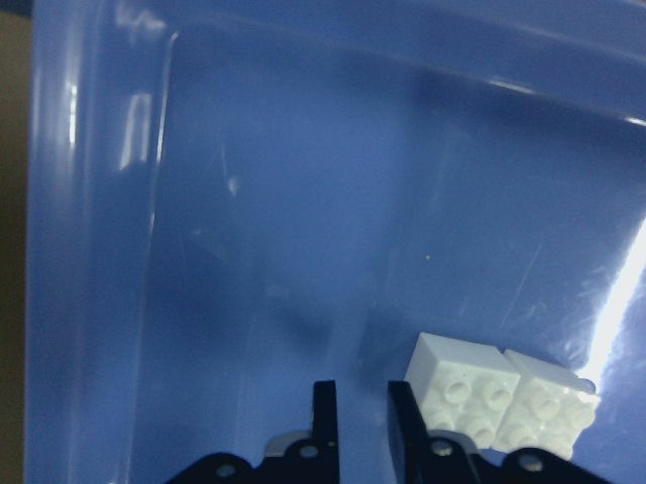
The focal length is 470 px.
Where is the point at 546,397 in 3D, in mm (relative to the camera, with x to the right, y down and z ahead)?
(78, 55, 166)

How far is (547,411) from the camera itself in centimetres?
16.7

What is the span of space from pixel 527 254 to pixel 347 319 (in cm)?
6.9

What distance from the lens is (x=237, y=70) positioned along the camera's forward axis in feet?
0.453

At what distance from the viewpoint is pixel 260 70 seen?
139mm

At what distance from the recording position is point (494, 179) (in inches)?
6.27

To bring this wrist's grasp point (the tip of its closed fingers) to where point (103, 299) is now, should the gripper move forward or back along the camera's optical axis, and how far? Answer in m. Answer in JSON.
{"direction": "back", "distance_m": 0.027}

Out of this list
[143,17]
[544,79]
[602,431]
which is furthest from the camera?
[602,431]

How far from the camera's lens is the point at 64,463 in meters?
0.139

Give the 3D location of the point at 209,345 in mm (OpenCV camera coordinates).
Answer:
(-41, 36, 165)

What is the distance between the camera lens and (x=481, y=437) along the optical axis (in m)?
0.167

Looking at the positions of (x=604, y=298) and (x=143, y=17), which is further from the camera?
(x=604, y=298)

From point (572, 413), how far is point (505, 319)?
0.040 m

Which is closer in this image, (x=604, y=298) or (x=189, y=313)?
(x=189, y=313)

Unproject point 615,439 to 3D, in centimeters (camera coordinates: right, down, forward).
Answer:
(12.7, 8.6, 20.4)

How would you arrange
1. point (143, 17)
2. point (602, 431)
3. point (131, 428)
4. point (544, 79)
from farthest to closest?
point (602, 431) → point (131, 428) → point (544, 79) → point (143, 17)

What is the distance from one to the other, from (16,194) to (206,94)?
6.5 centimetres

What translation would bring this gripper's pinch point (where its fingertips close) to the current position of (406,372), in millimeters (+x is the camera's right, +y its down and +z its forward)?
(18, -8, 18)

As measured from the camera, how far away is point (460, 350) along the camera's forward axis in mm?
167

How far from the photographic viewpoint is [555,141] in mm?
158

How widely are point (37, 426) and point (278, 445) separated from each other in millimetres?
72

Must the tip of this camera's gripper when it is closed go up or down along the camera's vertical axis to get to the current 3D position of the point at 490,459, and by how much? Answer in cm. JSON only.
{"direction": "down", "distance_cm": 3.3}

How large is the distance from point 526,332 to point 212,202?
4.99 inches

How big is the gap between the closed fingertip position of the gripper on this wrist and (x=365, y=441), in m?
0.034

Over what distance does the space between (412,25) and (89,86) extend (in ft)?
0.269

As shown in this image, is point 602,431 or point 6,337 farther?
point 602,431

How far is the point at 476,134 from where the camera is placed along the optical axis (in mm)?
154
